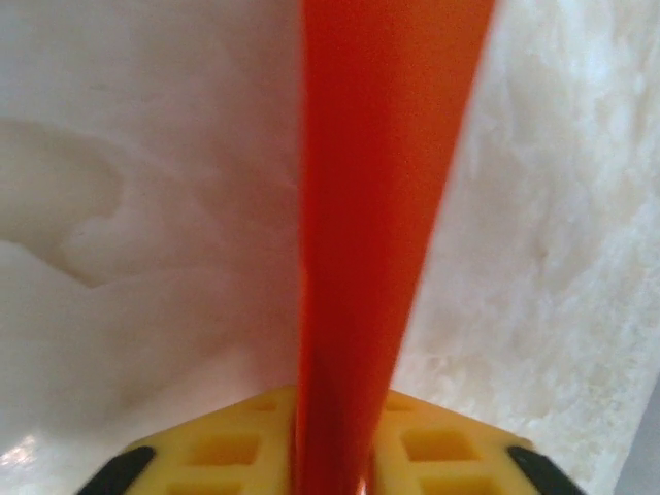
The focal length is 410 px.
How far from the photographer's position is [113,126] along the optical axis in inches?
3.24

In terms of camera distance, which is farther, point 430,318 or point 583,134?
point 583,134

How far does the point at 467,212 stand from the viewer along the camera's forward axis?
16.3 centimetres

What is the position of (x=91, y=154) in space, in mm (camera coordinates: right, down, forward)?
(-48, -20, 81)

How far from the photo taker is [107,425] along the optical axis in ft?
0.31

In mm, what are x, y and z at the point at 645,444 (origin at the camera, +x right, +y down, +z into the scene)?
(374, 229, 477)

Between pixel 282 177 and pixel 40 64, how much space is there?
0.181ft

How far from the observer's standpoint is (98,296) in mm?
87

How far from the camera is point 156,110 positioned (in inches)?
3.40

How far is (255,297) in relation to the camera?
111mm

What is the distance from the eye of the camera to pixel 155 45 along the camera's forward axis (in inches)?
3.29

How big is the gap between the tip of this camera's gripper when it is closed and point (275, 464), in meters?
0.03

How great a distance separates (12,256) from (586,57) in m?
0.24

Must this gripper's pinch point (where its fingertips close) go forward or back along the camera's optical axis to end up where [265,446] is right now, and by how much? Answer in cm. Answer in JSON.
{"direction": "back", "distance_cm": 2.8}

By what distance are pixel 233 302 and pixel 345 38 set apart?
69 millimetres

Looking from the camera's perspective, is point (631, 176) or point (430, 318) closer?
point (430, 318)

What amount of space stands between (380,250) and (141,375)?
0.210 feet

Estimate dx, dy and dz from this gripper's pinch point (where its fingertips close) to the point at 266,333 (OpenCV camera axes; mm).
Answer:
(-19, -12, 23)

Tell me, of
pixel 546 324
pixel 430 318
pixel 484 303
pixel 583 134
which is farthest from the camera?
pixel 546 324

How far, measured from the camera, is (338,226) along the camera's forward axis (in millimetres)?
89

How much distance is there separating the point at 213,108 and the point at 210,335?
0.06 meters

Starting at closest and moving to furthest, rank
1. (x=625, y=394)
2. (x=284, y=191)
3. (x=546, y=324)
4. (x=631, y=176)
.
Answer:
(x=284, y=191)
(x=546, y=324)
(x=631, y=176)
(x=625, y=394)

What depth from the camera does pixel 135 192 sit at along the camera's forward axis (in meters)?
0.09

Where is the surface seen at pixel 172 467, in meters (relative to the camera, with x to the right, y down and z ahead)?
(-0.023, 0.032, 0.059)

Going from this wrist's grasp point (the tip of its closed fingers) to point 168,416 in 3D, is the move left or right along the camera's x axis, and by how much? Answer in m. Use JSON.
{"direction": "left", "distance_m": 0.042}

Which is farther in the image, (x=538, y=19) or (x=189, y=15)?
(x=538, y=19)

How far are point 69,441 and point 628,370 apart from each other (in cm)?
44.2
